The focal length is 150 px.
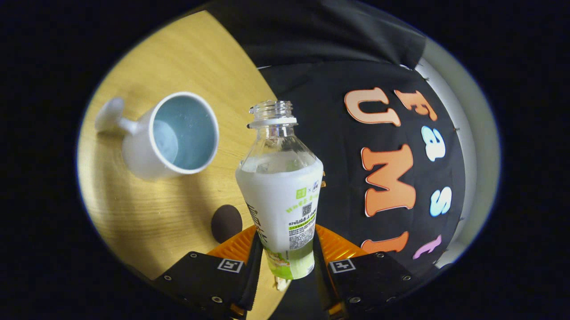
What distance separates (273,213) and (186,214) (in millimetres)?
166

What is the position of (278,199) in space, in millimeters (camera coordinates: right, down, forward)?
(-6, 21, 77)

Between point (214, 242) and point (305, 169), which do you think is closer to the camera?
point (305, 169)

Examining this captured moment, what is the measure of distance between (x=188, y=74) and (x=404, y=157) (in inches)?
32.37

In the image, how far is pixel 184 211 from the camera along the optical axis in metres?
0.16

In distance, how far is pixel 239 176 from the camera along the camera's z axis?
0.268 feet

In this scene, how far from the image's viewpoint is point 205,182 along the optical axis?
8.40 inches

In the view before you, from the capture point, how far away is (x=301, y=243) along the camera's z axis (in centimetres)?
9.9

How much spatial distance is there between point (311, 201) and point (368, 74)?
0.98m

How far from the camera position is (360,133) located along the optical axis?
0.58 meters

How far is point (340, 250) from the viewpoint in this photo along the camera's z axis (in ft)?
0.28

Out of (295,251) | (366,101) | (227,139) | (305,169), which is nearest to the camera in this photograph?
(305,169)

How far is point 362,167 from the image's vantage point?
54.9 cm

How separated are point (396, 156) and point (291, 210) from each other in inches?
25.47

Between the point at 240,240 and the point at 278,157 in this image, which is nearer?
the point at 278,157

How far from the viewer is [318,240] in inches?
4.21

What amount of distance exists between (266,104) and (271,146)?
31 mm

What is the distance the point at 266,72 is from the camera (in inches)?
29.12

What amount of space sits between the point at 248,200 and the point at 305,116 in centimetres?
65.0

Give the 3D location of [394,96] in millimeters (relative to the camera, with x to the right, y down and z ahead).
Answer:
(600, -453, 570)

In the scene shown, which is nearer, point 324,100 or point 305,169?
point 305,169

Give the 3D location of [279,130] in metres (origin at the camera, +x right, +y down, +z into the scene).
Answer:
(-0.005, -0.024, 0.086)

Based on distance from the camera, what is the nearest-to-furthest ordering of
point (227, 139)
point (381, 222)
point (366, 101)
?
point (227, 139) < point (381, 222) < point (366, 101)
